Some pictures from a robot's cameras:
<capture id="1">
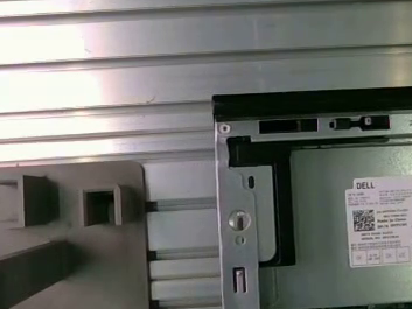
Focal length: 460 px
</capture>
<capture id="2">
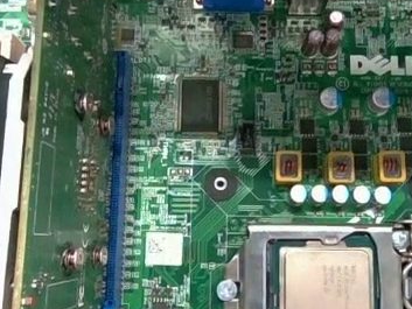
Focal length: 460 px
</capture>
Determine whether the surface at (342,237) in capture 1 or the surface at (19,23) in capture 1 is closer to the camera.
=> The surface at (342,237) in capture 1
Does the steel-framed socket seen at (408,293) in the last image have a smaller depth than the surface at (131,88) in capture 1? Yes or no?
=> Yes
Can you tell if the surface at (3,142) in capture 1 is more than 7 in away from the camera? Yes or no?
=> Yes
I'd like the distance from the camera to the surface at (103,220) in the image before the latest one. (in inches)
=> 14.2 in
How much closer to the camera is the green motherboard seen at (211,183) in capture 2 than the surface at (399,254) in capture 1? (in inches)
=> 1.8 in
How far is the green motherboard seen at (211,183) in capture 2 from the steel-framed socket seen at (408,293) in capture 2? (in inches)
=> 3.1 in
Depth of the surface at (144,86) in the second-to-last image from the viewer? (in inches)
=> 15.2 in
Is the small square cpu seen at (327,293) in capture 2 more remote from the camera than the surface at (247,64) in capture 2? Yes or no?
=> No
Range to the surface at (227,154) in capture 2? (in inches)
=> 6.7 in
